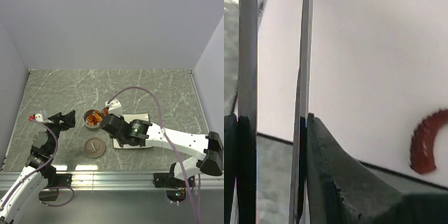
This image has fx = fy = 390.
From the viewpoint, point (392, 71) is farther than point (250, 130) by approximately 17.6 cm.
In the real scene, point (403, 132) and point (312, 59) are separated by 9.2 cm, point to point.
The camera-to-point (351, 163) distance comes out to 10.0 cm.
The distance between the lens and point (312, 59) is 30.2 cm.
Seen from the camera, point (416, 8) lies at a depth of 30.9 cm.
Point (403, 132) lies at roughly 31.8 cm from the camera.
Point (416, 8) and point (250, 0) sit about 19.0 cm from each other.
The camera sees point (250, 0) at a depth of 15.1 cm.
